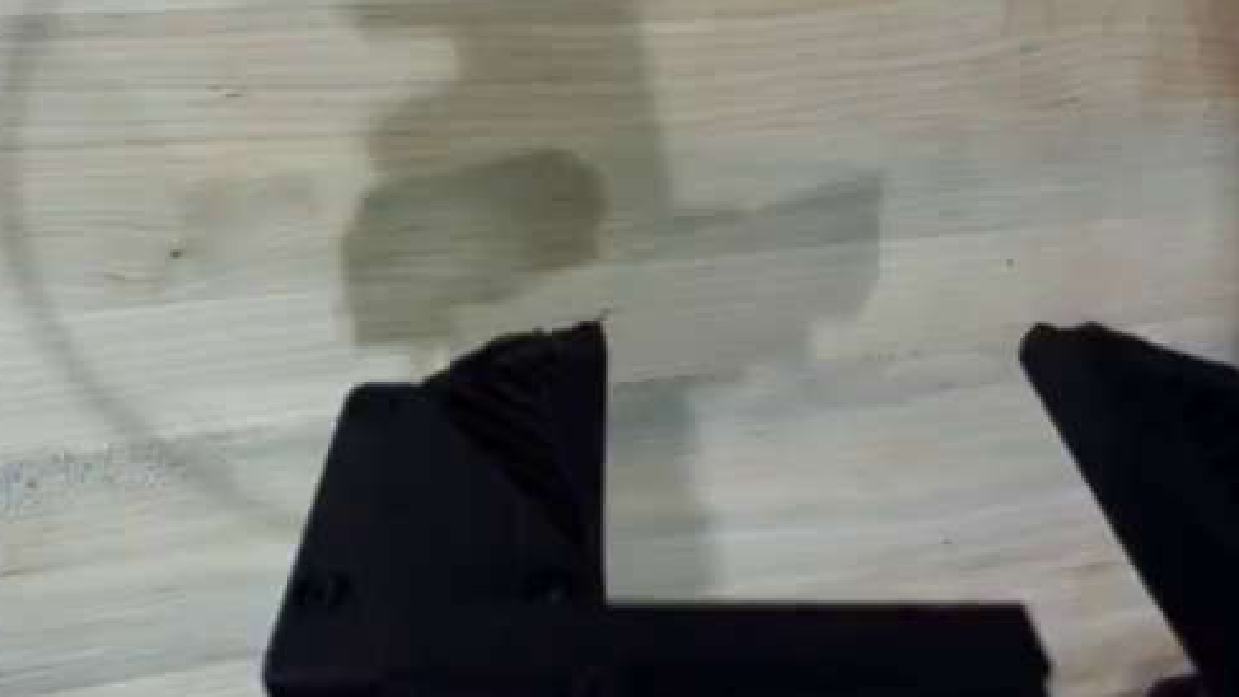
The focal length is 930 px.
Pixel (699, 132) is 0cm above the work surface.
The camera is 31cm above the work surface.
